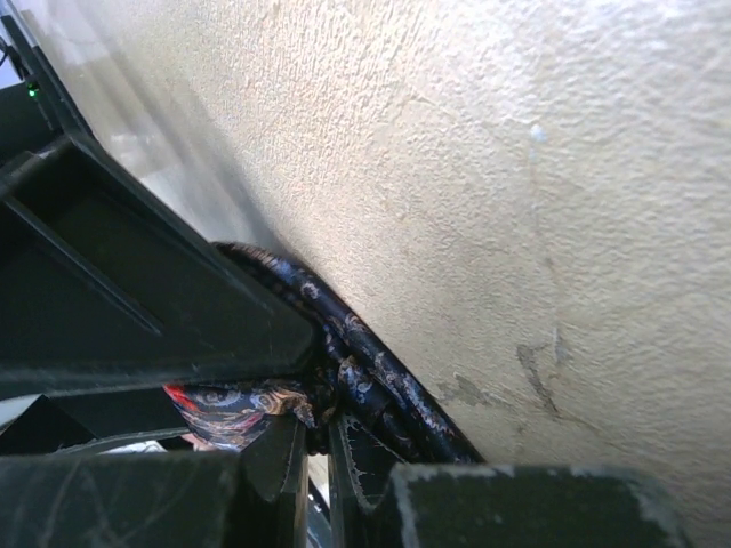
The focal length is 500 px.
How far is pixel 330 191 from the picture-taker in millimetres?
96

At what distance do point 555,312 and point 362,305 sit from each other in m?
0.05

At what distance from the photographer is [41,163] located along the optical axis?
11.4 centimetres

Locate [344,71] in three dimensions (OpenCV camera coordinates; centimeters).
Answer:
(-0.3, -3.0, 7.4)

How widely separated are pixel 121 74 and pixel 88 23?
31 mm

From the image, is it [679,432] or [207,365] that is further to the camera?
[207,365]

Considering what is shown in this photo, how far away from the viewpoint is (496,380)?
81 mm

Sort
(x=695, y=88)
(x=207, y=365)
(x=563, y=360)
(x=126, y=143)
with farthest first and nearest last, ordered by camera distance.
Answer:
(x=126, y=143) → (x=207, y=365) → (x=563, y=360) → (x=695, y=88)

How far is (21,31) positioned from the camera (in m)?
0.44

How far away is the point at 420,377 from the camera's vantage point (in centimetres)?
10.4

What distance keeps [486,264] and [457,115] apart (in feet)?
0.07

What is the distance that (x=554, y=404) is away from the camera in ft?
0.24

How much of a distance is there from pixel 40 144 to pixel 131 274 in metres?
0.41

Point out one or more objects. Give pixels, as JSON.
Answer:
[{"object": "tie", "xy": [372, 365]}]

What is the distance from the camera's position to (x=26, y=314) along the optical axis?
10.8 centimetres

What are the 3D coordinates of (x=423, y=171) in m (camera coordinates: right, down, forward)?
(0.008, -0.014, 0.071)

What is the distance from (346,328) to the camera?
11.5cm

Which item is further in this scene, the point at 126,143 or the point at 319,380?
the point at 126,143
